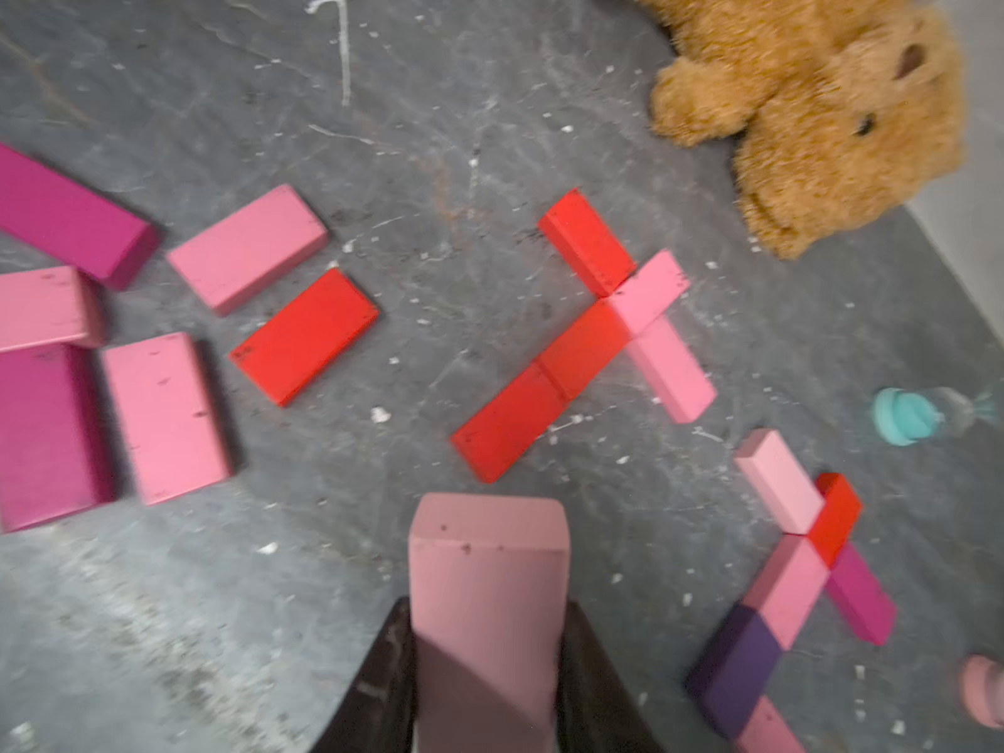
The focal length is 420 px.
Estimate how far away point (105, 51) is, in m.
0.199
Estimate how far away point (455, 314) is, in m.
0.233
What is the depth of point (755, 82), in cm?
29.1
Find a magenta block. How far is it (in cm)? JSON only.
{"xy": [4, 186], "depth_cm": 16.5}
